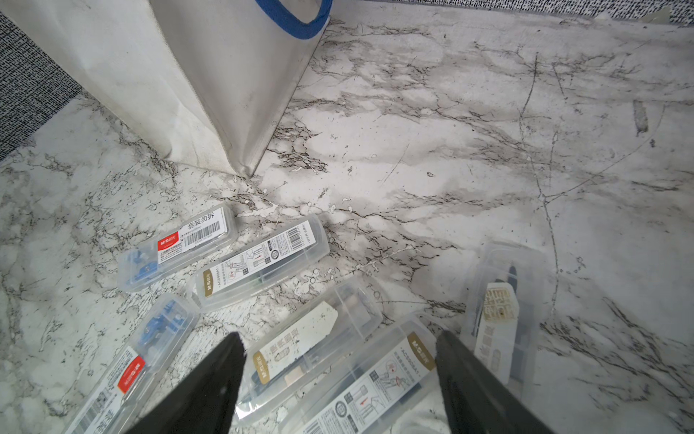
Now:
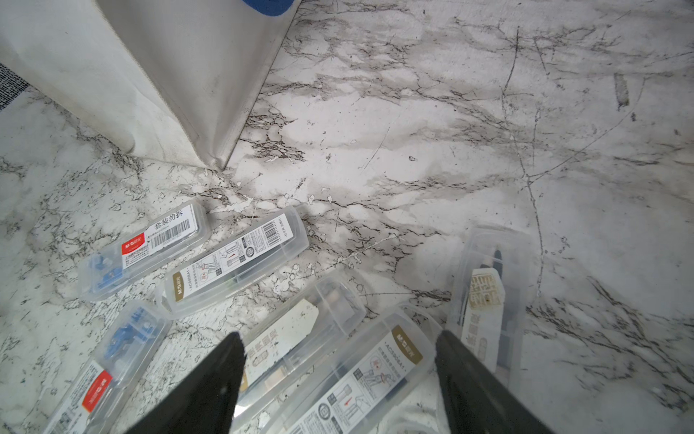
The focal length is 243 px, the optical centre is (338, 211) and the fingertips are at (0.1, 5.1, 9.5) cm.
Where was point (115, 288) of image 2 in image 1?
[149, 281]
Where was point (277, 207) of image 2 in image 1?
[300, 214]
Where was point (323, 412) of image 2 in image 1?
[340, 410]
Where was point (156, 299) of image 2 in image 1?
[186, 294]
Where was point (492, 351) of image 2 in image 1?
[505, 363]
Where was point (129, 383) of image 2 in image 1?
[159, 370]
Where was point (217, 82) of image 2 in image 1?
[251, 97]
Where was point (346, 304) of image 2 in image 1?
[363, 310]
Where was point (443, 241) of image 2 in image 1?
[459, 254]
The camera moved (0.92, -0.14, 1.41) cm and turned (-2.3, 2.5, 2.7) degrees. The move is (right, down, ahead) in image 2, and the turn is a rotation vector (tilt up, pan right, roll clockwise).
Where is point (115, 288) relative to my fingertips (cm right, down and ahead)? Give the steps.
In image 1: (149, 281)
Lens distortion: small
Without the rotation = (149, 281) rotated by (2.3, -2.5, -2.7) degrees = (137, 282)
Parallax in x = 137 - 115 = 22 px
Pixels from centre = 137 - 338 = -201 px
Depth = (focal length · move right - pixels from centre · move ahead) / parallax = (243 · 0.92 - (-201) · 1.41) / 22 = (223.56 - (-283.41)) / 22 = 506.97 / 22 = 23.0 cm
Right of the camera ≈ -21.2 cm
Down from the camera ≈ 6.9 cm
From the fingertips = (right, down, depth) - fingertips = (-21.2, 6.9, 23.0) - (0.1, 5.1, 9.5) = (-21.3, 1.8, 13.5) cm
Would the fingertips close on that exact spot? no
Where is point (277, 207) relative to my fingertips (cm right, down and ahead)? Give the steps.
In image 1: (300, 214)
Lens distortion: small
Without the rotation = (300, 214) rotated by (2.3, -2.5, -2.7) degrees = (289, 206)
Parallax in x = 289 - 277 = 12 px
Pixels from centre = 289 - 338 = -49 px
Depth = (focal length · move right - pixels from centre · move ahead) / parallax = (243 · 0.92 - (-49) · 1.41) / 12 = (223.56 - (-69.09)) / 12 = 292.65 / 12 = 24.4 cm
Right of the camera = (x - centre x) · depth / focal length = (277 - 338) · 24.4 / 243 = -6.1 cm
Down from the camera = (y - centre y) · depth / focal length = (207 - 211) · 24.4 / 243 = -0.4 cm
From the fingertips = (right, down, depth) - fingertips = (-6.1, -0.4, 24.4) - (0.1, 5.1, 9.5) = (-6.2, -5.5, 14.9) cm
Would the fingertips close on that exact spot? no
